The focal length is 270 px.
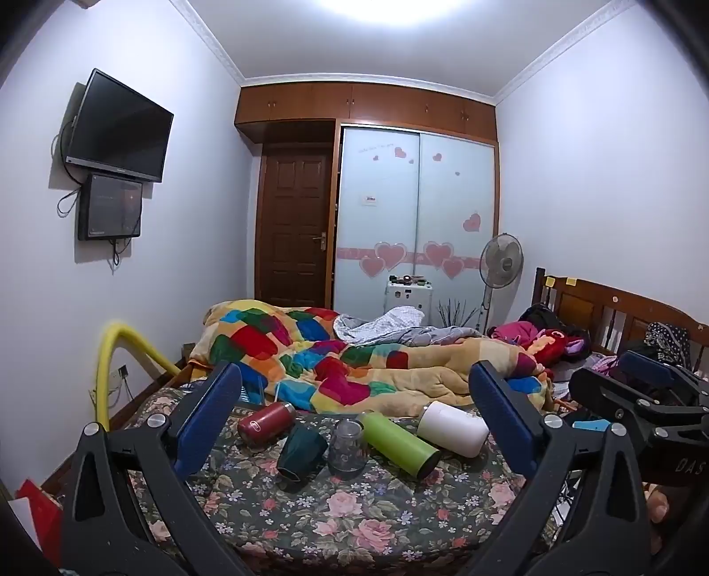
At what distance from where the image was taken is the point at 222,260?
7.661 feet

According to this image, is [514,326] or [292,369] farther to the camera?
[514,326]

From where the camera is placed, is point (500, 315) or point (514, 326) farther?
point (500, 315)

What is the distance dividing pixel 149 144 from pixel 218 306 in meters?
0.978

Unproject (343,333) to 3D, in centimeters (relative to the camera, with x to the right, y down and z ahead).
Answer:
(-5.3, 22.2, 124.3)

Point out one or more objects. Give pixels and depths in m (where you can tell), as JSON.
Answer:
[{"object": "dark green cup", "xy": [300, 453], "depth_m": 0.381}, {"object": "floral bedspread", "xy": [354, 509], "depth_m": 0.318}, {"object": "red flask", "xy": [265, 422], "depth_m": 0.456}, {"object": "green bottle", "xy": [399, 443], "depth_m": 0.412}, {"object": "white bottle", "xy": [452, 427], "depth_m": 0.430}, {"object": "clear glass", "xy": [347, 445]}]

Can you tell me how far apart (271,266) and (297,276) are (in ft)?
1.058

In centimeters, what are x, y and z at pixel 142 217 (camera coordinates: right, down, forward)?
(-119.3, -37.8, 114.8)

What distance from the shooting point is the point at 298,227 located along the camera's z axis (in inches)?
114.34

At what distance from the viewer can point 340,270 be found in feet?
7.838

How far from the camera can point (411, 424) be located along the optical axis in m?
0.532

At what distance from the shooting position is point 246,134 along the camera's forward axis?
2.408 metres

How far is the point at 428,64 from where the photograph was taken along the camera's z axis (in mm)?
1683

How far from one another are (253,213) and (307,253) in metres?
0.778

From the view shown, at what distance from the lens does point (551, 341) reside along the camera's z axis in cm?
99.4

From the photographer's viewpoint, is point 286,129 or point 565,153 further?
point 286,129

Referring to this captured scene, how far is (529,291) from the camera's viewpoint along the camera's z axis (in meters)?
1.769

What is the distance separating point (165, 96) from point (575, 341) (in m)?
2.587
